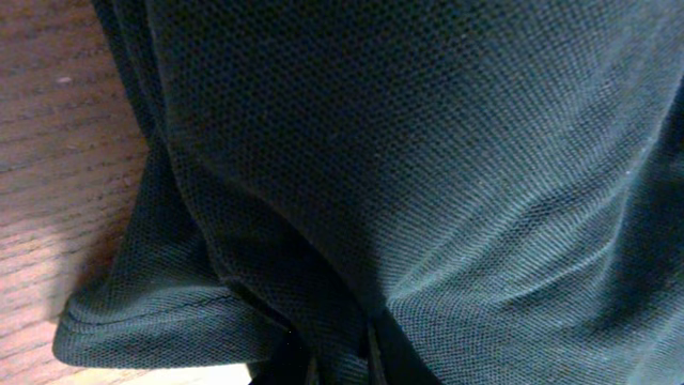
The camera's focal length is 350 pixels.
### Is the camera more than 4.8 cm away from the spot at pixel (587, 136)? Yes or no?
Yes.

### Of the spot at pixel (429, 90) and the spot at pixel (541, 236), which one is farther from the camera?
The spot at pixel (541, 236).

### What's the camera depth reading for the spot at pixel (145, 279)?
~8.4 cm.

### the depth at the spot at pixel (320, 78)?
~6.4 cm.

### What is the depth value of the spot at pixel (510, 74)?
~6.9 cm.

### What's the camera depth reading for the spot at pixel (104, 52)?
~7.1 cm.

